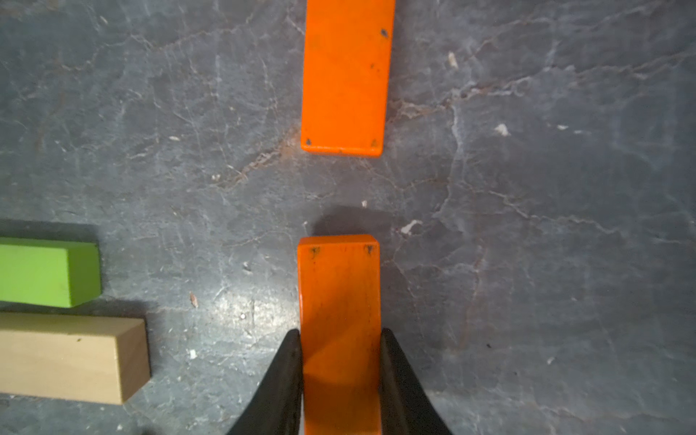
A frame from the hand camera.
Q1. How far off is the point at <404, 254> from whoever took this picture? I need it in inches.
A1. 4.0 inches

Q2. which is nearer, the point at <374, 45> or the point at <164, 106>
A2. the point at <374, 45>

Q3. What distance separates the point at <144, 19> from the camera? I need it in inches.
A3. 4.2 inches

Q4. please estimate depth for the point at <452, 326>
I need it in inches.
A4. 4.0 inches

Q5. Taking depth into account, what's the distance between the point at <404, 254> and the point at <374, 45>? I need it in inches.
A5. 2.9 inches

